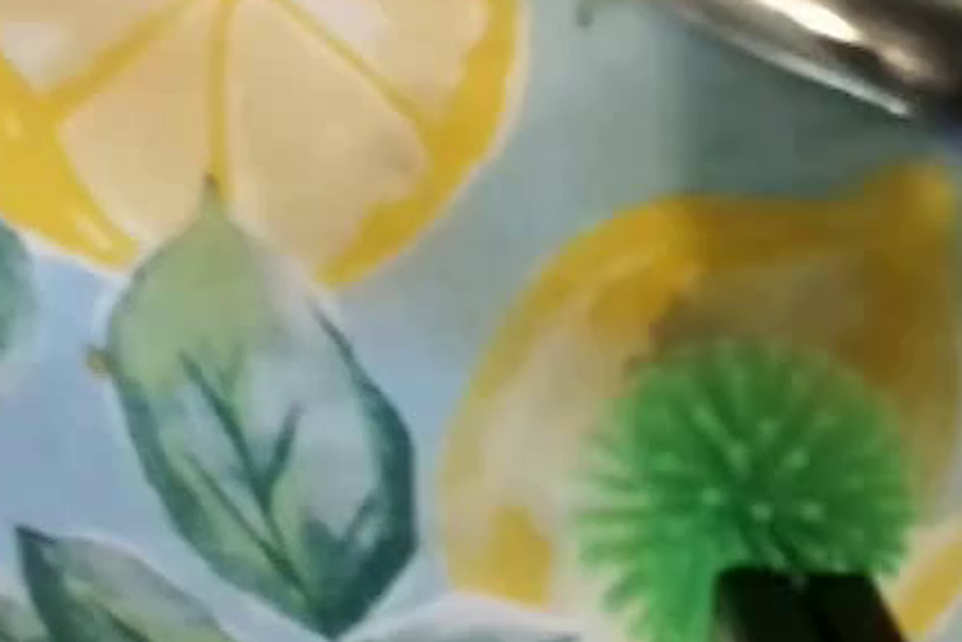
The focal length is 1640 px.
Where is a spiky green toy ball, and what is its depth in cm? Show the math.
Position in the image: (748, 461)
Endpoints: (582, 555), (889, 414)
Size in pixels = √((889 − 582)² + (555 − 414)²) = 338 px
Real size ≈ 4.2 cm
Distance = focal length × real size / size in pixels = 1640 × 4.2 / 338 = 20.4 cm
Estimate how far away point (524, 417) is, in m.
0.201
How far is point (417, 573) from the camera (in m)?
0.213
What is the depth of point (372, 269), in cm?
19.4
